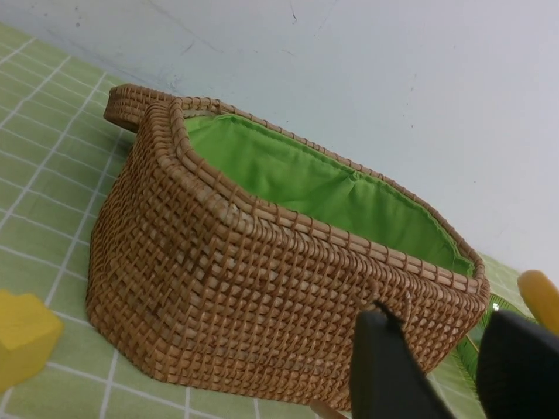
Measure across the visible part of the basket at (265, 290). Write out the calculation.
Physical span ≈ 27.2 cm
Edges: (95, 224), (489, 292)
Span in the image = √((489 - 95)² + (292 - 224)²) = 400 px
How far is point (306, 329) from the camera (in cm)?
31.7
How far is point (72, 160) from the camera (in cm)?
46.5
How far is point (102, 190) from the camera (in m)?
0.448
